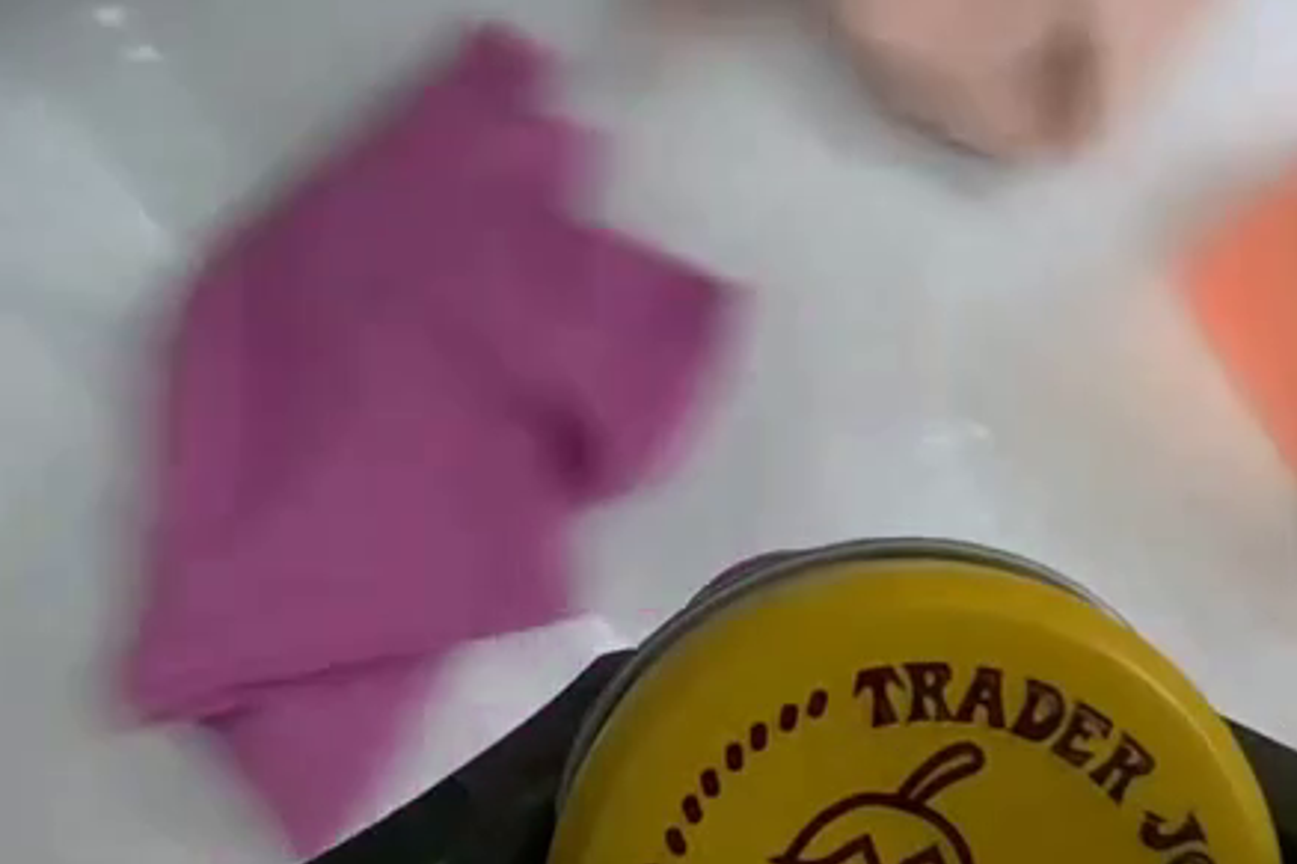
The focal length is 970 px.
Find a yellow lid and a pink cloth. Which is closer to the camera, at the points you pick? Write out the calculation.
Yellow lid: at (918, 841), depth ≈ 6.4 cm
Pink cloth: at (437, 363), depth ≈ 27.4 cm
Depths: 6.4 < 27.4
Closer to the camera: yellow lid
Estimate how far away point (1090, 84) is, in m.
0.31
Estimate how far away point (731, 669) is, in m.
0.06
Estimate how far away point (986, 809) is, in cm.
6.4
